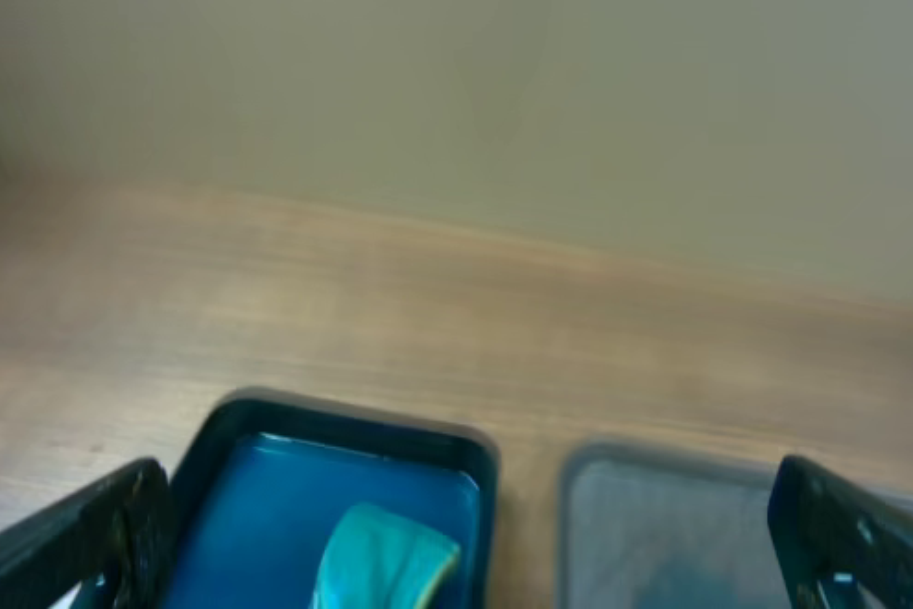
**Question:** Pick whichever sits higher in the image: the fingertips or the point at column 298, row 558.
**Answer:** the fingertips

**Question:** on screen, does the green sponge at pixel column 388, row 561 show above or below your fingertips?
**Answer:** below

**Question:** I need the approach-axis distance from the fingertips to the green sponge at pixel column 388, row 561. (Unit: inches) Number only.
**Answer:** 5.9

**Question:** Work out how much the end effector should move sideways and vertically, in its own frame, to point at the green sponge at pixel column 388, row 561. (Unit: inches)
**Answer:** 1.8 to the left; 8.1 down

